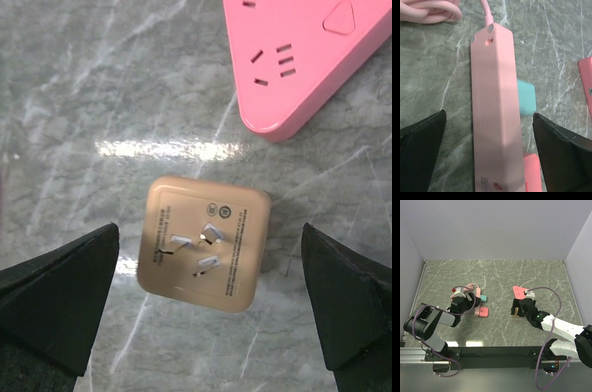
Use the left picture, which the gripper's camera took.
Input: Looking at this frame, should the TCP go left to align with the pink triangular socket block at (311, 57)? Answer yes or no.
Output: no
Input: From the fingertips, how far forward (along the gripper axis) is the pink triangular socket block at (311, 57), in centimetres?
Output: 6.8 centimetres forward.
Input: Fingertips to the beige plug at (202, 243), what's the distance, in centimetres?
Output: The fingertips are 0.7 centimetres from the beige plug at (202, 243).
